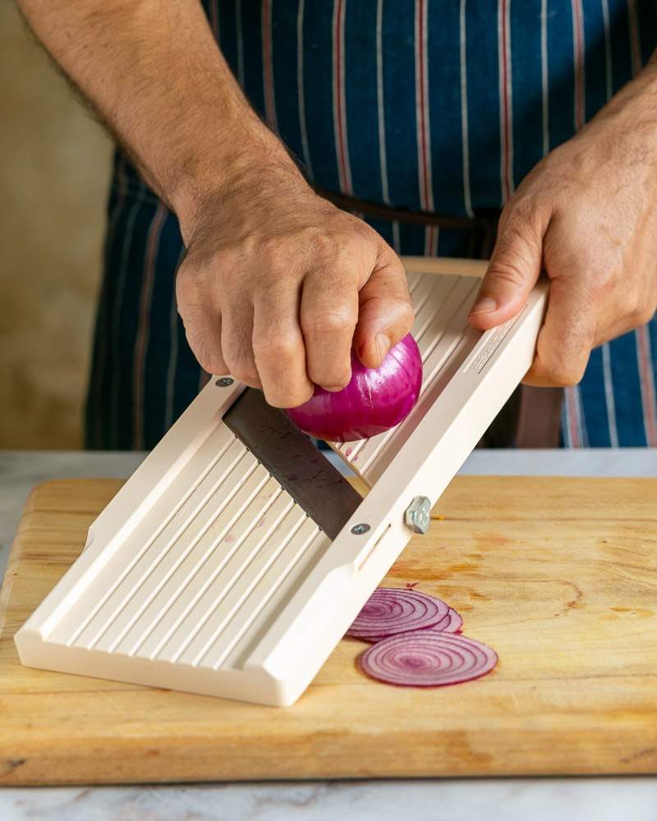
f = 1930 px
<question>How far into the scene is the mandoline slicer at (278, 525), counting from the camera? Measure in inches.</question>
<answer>36.1</answer>
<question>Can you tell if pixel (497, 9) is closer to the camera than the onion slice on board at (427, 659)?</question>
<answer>no</answer>
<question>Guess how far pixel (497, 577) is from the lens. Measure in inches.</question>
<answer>38.4</answer>
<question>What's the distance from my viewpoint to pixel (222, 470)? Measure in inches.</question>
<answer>37.5</answer>
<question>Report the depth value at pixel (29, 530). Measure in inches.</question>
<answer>40.9</answer>
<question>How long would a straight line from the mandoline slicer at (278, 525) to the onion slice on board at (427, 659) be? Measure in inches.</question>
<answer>3.8</answer>
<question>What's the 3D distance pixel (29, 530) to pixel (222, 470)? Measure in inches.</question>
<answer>5.6</answer>
